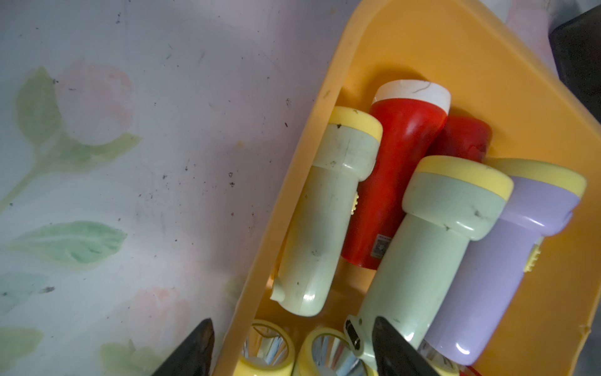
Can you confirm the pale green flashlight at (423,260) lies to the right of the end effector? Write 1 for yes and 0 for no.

1

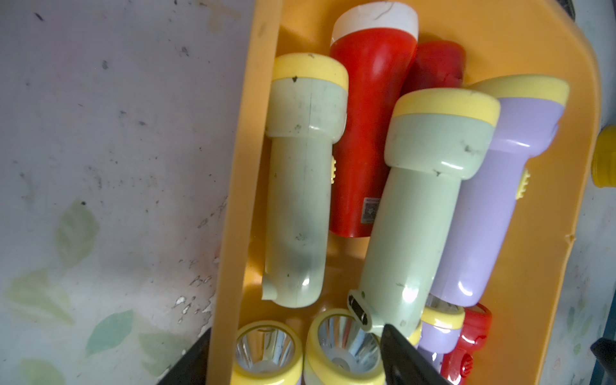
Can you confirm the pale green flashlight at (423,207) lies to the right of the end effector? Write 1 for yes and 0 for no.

1

